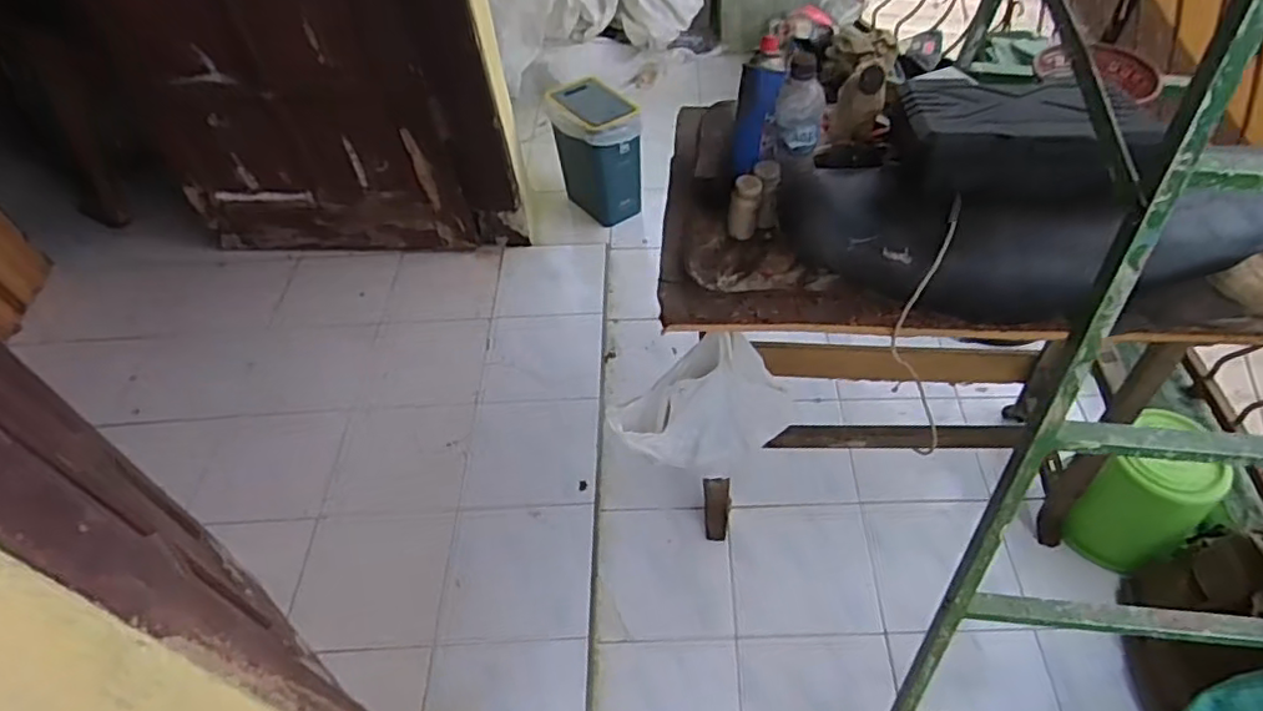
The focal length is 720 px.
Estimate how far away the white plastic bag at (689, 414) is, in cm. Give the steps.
Opposite edges: (626, 447), (754, 346)
True span ≈ 25.9 cm
Span in pixels = √((754 - 626)² + (447 - 346)²) = 163 px
Depth = focal length · true span / span in pixels = 720 · 25.9 / 163 = 114.4 cm
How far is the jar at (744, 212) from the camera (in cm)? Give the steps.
Opposite edges: (749, 174), (739, 241)
True span ≈ 9.4 cm
Span in pixels = √((749 - 739)² + (241 - 174)²) = 68 px
Depth = focal length · true span / span in pixels = 720 · 9.4 / 68 = 99.5 cm
